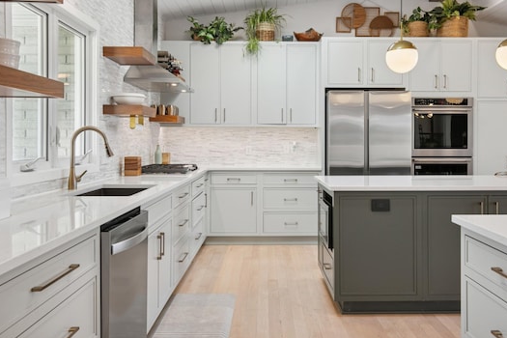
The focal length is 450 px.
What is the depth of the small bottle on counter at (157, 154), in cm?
520.3
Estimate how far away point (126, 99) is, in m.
3.727
